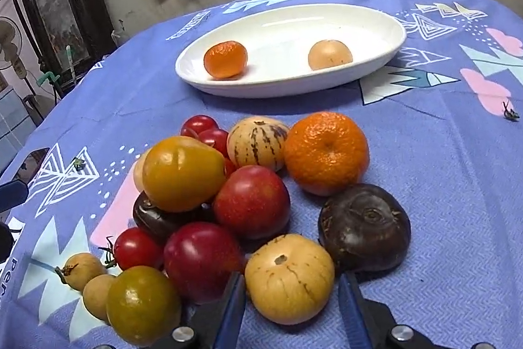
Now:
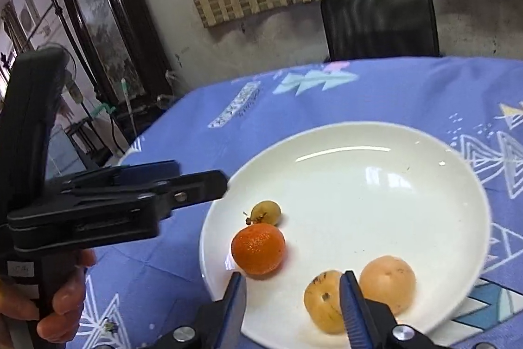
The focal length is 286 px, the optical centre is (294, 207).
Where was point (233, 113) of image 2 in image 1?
[188, 29]
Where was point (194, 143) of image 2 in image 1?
[154, 49]
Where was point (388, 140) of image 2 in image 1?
[323, 13]
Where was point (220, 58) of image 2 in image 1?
[163, 19]
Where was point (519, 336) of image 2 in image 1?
[451, 90]
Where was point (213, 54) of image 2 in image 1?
[156, 15]
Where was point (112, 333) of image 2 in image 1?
[79, 171]
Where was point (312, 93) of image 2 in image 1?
[258, 8]
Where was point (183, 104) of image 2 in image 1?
[141, 35]
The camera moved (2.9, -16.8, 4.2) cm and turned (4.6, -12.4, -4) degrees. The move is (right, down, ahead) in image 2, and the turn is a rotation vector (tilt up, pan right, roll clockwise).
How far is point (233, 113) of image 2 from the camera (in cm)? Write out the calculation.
In image 1: (188, 29)
Lens distortion: too large to triangulate
Estimated depth ≈ 50.3 cm
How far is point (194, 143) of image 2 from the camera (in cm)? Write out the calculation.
In image 1: (154, 49)
Lens distortion: too large to triangulate
Estimated depth ≈ 46.6 cm
